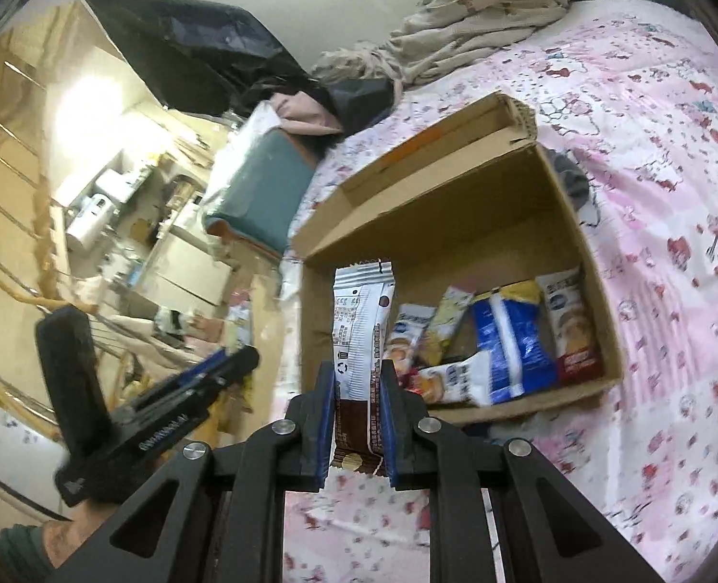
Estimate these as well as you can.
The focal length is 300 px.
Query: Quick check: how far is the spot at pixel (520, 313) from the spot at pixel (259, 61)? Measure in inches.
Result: 46.2
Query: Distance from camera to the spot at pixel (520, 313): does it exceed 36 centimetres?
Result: No.
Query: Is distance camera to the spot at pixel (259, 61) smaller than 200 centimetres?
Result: Yes.
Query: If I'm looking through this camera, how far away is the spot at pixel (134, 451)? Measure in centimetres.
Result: 9.9
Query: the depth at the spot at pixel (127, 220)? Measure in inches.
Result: 91.1
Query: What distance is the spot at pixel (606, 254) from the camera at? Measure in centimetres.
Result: 21.3
